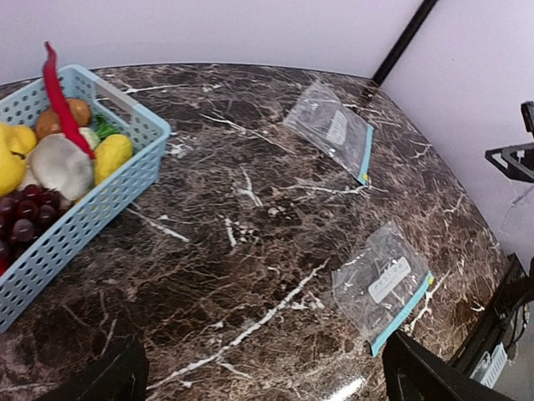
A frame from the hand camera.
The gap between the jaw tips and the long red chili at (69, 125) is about 306 mm.
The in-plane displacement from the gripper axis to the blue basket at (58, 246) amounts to 188 mm to the left and 38 mm down.
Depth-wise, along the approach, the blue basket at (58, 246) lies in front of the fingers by 117 mm.
